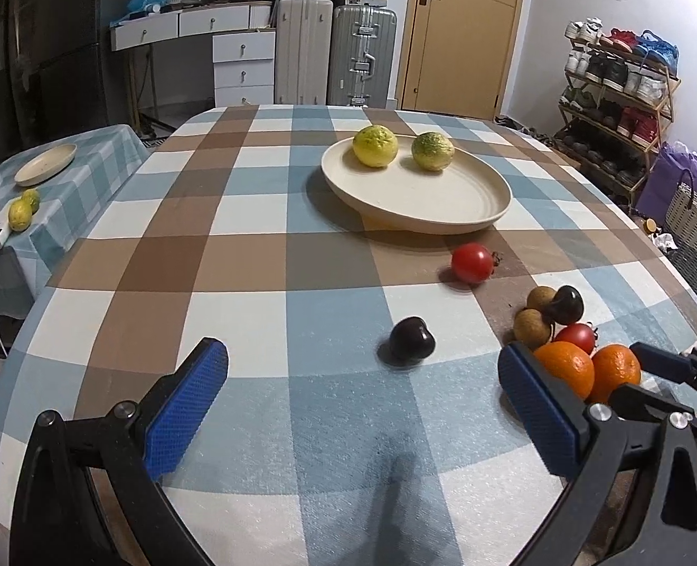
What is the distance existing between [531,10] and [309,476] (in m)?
2.955

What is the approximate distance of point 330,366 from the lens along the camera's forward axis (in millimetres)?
178

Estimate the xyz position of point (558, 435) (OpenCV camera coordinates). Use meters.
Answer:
(0.057, 0.044, 0.069)

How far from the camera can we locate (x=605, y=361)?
14.7 cm

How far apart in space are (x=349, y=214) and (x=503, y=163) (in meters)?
0.289

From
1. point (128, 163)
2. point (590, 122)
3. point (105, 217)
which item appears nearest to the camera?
point (105, 217)

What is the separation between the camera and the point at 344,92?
1575 millimetres

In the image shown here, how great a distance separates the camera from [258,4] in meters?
1.173

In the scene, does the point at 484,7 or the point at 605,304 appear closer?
the point at 605,304

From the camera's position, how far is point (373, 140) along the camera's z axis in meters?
0.319

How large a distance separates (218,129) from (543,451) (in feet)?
1.742

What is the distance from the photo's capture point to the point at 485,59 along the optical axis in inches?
75.05

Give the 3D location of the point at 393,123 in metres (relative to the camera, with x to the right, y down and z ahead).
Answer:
(0.075, -0.269, 0.501)

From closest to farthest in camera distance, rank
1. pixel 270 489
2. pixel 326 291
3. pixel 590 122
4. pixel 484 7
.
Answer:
pixel 270 489 < pixel 326 291 < pixel 590 122 < pixel 484 7

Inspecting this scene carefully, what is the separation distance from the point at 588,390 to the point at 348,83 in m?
1.817

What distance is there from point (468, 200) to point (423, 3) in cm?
223.2

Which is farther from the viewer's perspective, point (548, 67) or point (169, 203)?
point (548, 67)

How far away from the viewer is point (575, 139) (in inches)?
53.58

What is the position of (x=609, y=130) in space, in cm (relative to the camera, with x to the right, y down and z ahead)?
(128.6, -70.7, 107.5)

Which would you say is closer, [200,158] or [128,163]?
[200,158]

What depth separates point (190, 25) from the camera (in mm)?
1135

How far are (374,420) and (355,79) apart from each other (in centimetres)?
179.8

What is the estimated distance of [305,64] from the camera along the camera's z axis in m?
1.439
